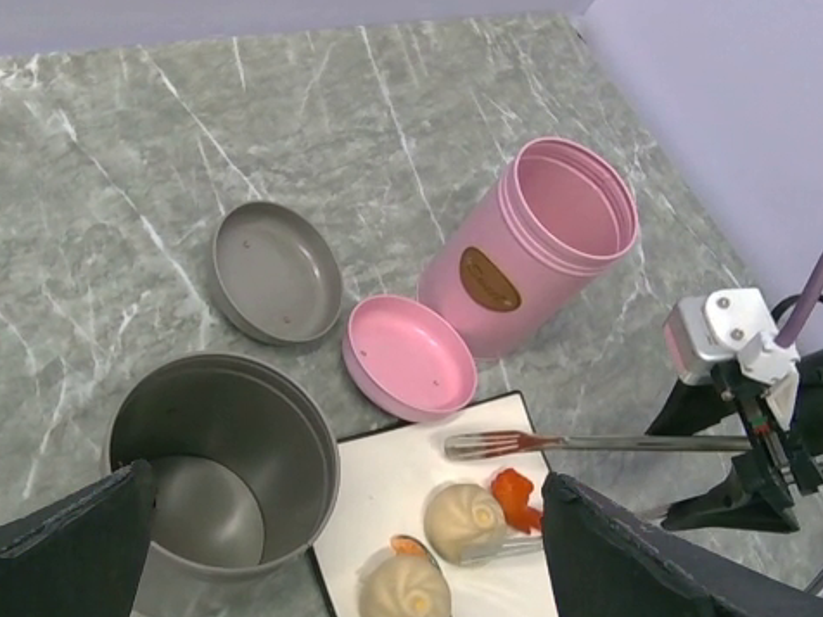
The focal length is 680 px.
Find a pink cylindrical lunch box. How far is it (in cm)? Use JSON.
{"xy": [557, 244], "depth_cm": 44.7}
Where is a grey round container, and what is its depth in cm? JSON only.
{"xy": [239, 445], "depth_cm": 40.7}
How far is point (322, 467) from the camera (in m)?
0.34
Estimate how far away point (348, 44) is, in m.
0.68
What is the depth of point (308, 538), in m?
0.31
